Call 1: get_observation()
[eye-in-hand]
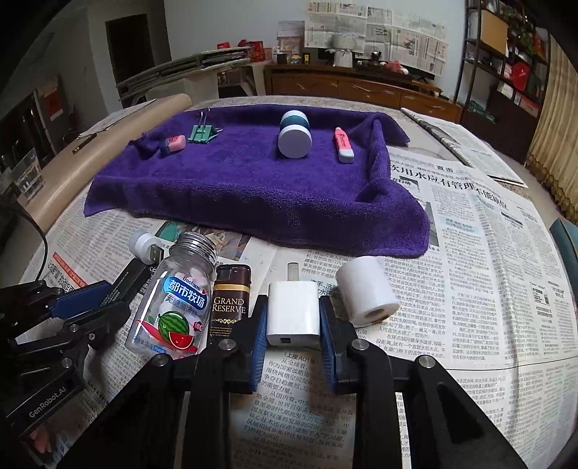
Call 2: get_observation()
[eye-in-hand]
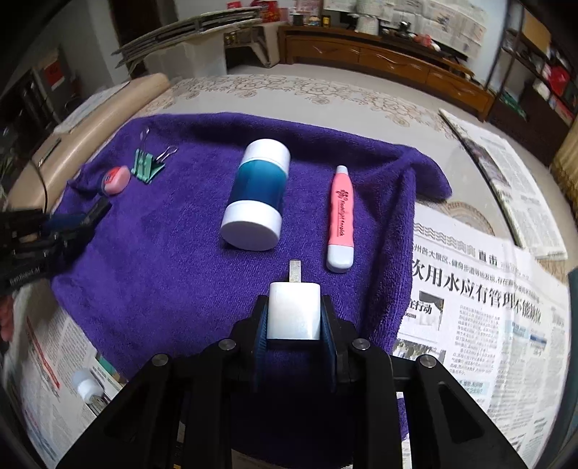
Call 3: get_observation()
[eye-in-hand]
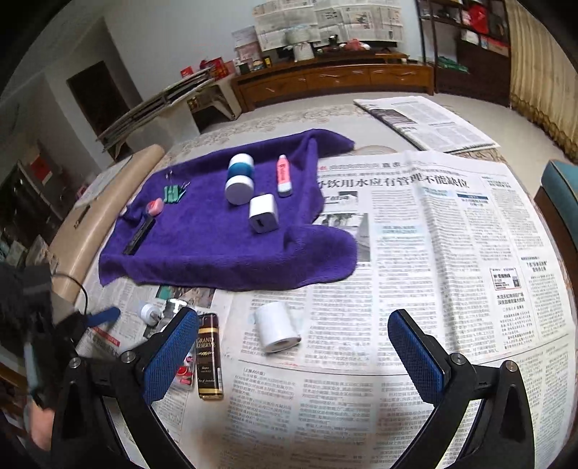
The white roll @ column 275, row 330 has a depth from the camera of 149 millimeters.
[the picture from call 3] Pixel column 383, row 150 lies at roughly 288 millimeters from the camera.
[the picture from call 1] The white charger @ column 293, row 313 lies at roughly 100 millimeters from the camera.
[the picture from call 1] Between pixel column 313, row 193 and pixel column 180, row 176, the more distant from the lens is pixel column 180, row 176.
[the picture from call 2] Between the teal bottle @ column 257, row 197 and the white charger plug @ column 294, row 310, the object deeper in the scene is the teal bottle.
